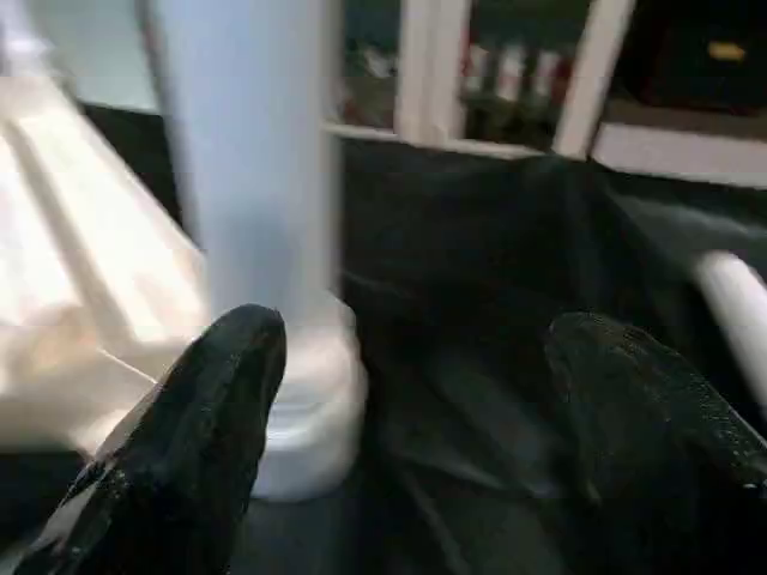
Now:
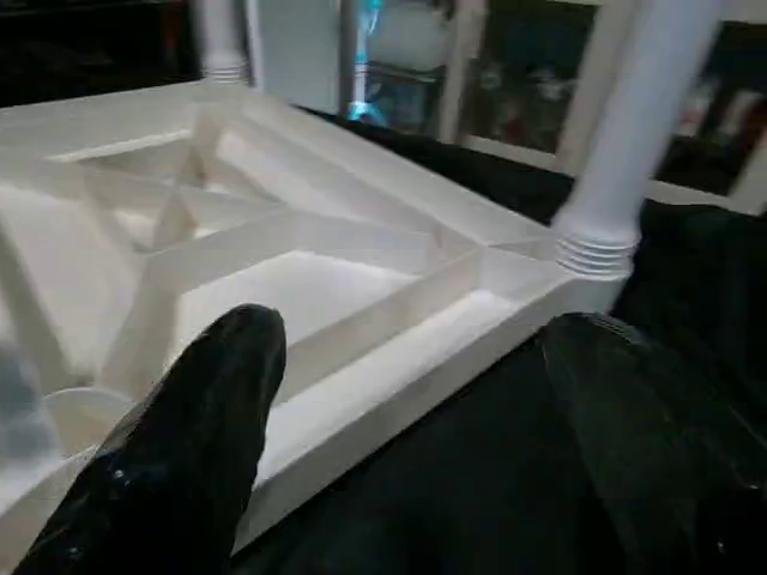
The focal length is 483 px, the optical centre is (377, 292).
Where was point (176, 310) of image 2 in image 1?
out of view
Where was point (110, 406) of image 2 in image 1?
out of view
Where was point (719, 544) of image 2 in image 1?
on the gripper
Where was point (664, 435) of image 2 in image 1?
on the gripper
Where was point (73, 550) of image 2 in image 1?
on the gripper
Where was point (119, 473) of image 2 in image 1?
on the gripper
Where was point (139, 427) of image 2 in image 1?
on the gripper
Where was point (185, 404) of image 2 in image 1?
on the gripper
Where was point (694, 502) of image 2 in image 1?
on the gripper
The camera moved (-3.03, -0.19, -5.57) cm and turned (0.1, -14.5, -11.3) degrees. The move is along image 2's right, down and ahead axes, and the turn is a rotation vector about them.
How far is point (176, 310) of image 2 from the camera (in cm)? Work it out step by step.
Same point in image 1: out of view, so can't triangulate
Estimated depth ≈ 28.3 cm
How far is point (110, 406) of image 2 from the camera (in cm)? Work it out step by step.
Same point in image 1: out of view, so can't triangulate
Estimated depth ≈ 20.0 cm
